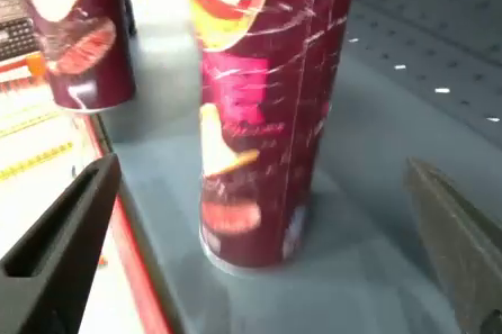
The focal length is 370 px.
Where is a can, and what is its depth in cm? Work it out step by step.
Pixel: (74, 5)
Edges: (40, 46), (126, 35)
Size in the image = √((126 - 40)² + (46 - 35)²) = 87 px
Actual size ≈ 5.8 cm
Depth = focal length · actual size / size in the image = 370 · 5.8 / 87 = 24.7 cm
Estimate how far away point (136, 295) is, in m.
0.22
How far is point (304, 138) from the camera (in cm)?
16.3
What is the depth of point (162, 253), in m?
0.23
